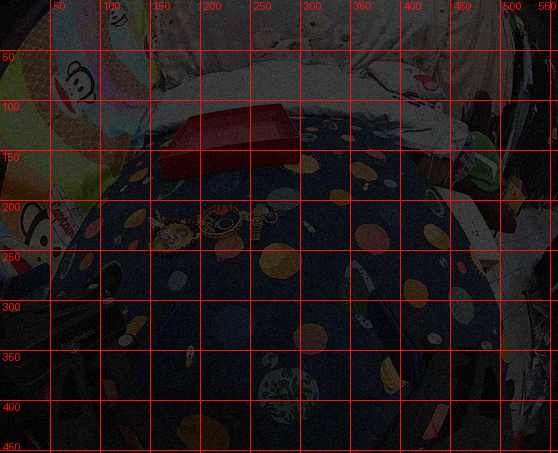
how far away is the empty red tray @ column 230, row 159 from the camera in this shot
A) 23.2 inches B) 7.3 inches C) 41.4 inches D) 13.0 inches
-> D
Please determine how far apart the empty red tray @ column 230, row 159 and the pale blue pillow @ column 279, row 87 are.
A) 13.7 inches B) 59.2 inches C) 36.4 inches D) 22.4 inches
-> D
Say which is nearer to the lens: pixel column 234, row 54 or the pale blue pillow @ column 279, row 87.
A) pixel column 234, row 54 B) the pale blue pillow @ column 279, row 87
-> B
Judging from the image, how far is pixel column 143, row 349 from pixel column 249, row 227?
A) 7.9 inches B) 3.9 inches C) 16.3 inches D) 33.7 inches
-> A
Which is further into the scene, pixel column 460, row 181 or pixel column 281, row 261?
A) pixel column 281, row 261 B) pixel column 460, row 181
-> B
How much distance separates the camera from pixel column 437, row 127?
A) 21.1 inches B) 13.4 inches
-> A
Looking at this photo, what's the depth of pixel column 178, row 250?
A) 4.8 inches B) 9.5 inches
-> B
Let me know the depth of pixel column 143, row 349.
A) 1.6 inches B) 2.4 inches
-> B
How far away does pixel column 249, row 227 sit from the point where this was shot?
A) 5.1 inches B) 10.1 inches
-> B
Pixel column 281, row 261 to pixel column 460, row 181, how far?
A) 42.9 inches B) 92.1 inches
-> A
